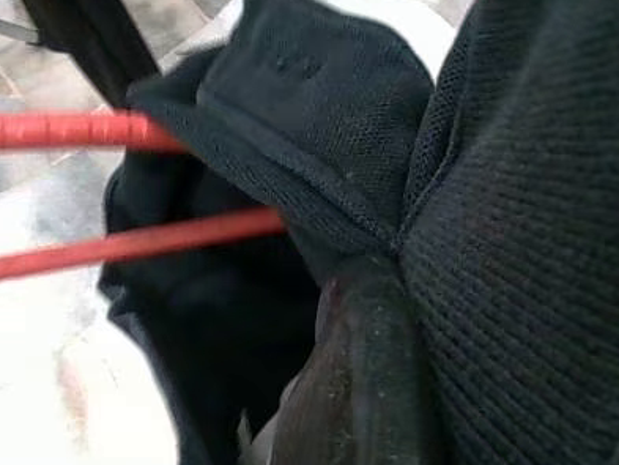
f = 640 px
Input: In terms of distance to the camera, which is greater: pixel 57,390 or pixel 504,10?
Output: Pixel 57,390
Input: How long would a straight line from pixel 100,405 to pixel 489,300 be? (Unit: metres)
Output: 0.776 m
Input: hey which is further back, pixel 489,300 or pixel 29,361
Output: Pixel 29,361
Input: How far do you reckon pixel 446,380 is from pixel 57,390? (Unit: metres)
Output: 0.797 m
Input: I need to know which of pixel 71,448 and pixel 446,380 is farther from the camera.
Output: Pixel 71,448
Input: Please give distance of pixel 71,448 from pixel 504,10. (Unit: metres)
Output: 0.781 m
